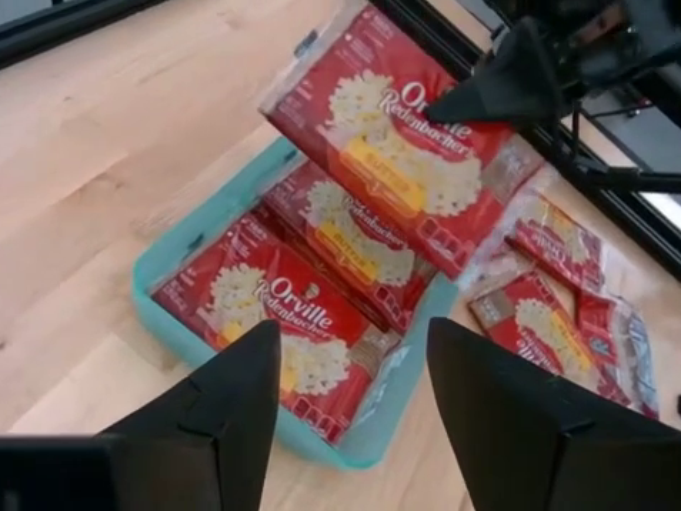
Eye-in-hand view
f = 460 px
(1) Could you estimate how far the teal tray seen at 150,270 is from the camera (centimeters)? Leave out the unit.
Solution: 27.6
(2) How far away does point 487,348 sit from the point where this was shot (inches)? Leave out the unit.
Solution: 3.4
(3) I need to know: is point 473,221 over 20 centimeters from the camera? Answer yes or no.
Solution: yes
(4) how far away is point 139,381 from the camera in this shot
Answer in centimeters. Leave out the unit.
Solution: 28.8
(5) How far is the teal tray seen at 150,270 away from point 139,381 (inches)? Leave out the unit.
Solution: 2.9
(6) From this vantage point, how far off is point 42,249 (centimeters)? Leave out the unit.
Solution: 29.5
